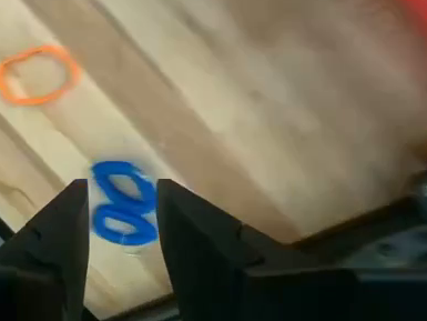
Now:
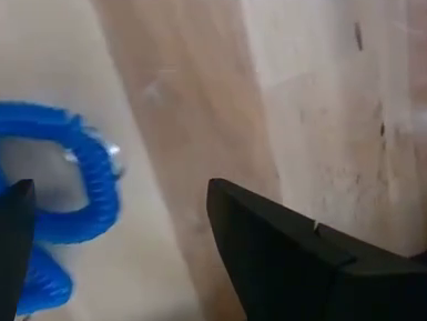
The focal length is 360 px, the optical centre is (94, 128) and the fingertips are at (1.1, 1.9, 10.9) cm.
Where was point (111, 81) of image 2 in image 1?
[145, 144]
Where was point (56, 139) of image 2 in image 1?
[125, 174]
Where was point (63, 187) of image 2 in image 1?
[135, 192]
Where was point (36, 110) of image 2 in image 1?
[116, 163]
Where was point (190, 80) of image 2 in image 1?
[179, 136]
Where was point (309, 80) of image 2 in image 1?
[240, 123]
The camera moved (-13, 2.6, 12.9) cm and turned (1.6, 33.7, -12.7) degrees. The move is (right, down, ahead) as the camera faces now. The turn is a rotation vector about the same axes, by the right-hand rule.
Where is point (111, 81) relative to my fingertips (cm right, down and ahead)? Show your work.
In image 1: (145, 144)
Lens distortion: small
Corrected for the turn = (145, 144) rotated by (-1.6, -33.7, 12.7) degrees = (-84, 143)
Shift in x = -84 - 111 = -195 px
Pixels from centre = -84 - 94 = -178 px
Depth = (focal length · move right - pixels from centre · move ahead) / shift = (360 · (-13) - (-178) · 12.9) / (-195) = (-4680 - (-2296.2)) / (-195) = -2383.8 / (-195) = 12.2 cm
Right of the camera = (x - centre x) · depth / focal length = (111 - 94) · 12.2 / 360 = 0.6 cm
Down from the camera = (y - centre y) · depth / focal length = (81 - 128) · 12.2 / 360 = -1.6 cm
Offset = (right, down, depth) - fingertips = (0.6, -1.6, 12.2) - (1.1, 1.9, 10.9) = (-0.5, -3.5, 1.3) cm
If I closed now, would that point be between the fingertips? no
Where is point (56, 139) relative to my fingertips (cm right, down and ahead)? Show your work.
In image 1: (125, 174)
Lens distortion: small
Corrected for the turn = (125, 174) rotated by (-1.6, -33.7, 12.7) degrees = (-117, 172)
Shift in x = -117 - 56 = -173 px
Pixels from centre = -117 - 94 = -211 px
Depth = (focal length · move right - pixels from centre · move ahead) / shift = (360 · (-13) - (-211) · 12.9) / (-173) = (-4680 - (-2721.9)) / (-173) = -1958.1 / (-173) = 11.3 cm
Right of the camera = (x - centre x) · depth / focal length = (56 - 94) · 11.3 / 360 = -1.2 cm
Down from the camera = (y - centre y) · depth / focal length = (139 - 128) · 11.3 / 360 = 0.3 cm
Offset = (right, down, depth) - fingertips = (-1.2, 0.3, 11.3) - (1.1, 1.9, 10.9) = (-2.3, -1.6, 0.4) cm
If I closed now, would that point be between the fingertips? maybe
